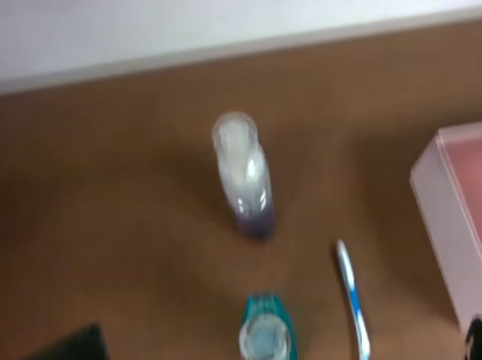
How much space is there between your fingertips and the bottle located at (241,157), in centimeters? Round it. 22 centimetres
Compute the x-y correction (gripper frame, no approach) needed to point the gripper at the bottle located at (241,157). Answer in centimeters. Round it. left 4 centimetres, down 2 centimetres
